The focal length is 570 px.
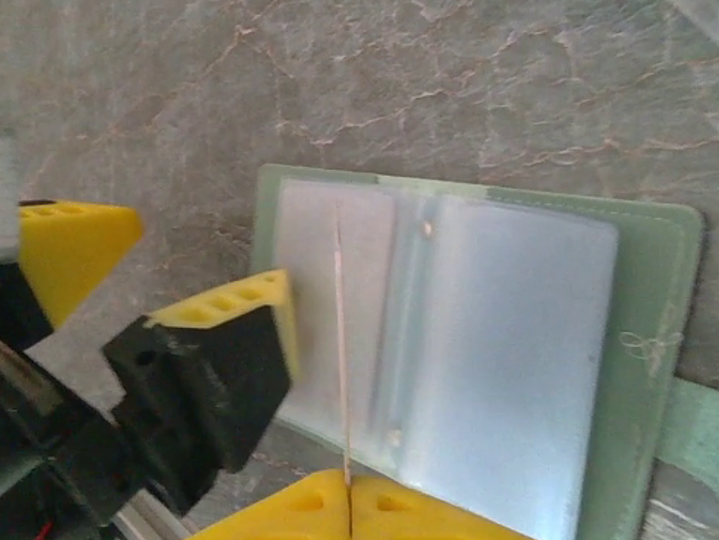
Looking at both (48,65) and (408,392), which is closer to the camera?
(408,392)

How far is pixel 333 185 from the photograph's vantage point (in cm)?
21.6

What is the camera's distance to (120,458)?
173 mm

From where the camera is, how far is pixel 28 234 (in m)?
0.23

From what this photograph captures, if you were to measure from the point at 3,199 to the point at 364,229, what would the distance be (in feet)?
0.36

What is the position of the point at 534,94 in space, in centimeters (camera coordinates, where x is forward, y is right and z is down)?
(16.6, 5.0, -5.0)

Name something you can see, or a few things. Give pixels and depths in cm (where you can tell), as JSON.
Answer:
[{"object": "thin pale credit card", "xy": [342, 334]}, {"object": "card holder", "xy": [507, 349], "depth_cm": 16.9}]

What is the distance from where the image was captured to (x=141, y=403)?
0.16m

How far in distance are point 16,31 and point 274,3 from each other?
30.9cm

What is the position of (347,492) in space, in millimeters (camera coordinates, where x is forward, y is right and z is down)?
(82, -2, 32)

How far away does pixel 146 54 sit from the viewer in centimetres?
30.9

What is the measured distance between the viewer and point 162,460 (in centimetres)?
16.5

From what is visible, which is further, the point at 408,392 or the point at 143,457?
the point at 408,392

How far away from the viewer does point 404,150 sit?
7.74 inches

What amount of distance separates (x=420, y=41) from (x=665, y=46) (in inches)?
3.02

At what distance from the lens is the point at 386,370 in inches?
7.74

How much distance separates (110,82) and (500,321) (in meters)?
0.28

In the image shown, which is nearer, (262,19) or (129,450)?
(129,450)
